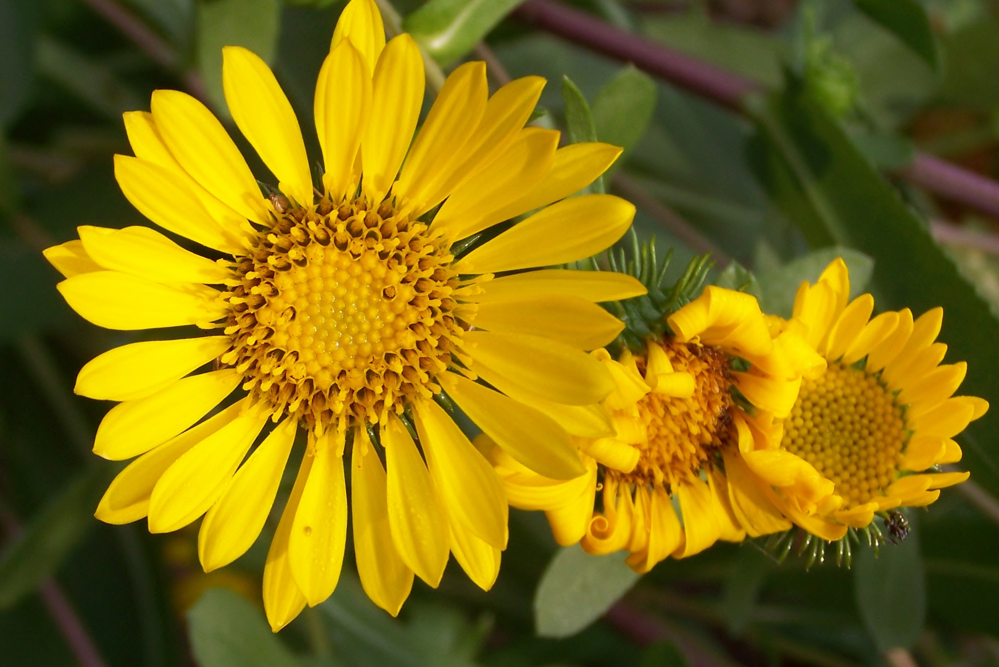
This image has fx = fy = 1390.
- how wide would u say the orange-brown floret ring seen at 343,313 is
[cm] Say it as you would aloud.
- two centimetres
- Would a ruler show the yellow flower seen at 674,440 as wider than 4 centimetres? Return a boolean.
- false
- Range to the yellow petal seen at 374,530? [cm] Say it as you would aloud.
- ten centimetres
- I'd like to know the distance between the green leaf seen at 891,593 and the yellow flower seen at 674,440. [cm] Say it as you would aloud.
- four centimetres
